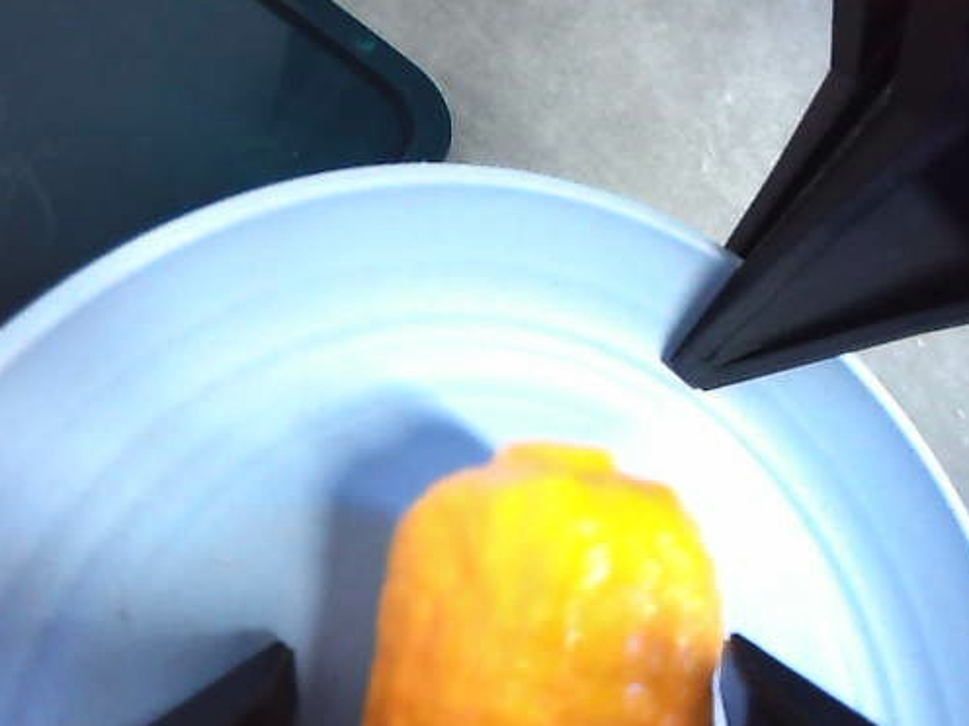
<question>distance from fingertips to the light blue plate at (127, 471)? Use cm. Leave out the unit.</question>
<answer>5.8</answer>
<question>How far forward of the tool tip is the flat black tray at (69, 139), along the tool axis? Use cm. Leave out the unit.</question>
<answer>15.1</answer>
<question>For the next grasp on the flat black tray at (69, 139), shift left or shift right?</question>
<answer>left</answer>
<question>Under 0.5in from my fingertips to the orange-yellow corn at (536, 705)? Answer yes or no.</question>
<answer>no</answer>
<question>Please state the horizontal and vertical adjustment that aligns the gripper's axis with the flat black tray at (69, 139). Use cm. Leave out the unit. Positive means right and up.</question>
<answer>(-12.1, 6.5)</answer>
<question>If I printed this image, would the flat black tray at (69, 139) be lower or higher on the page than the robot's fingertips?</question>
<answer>higher</answer>
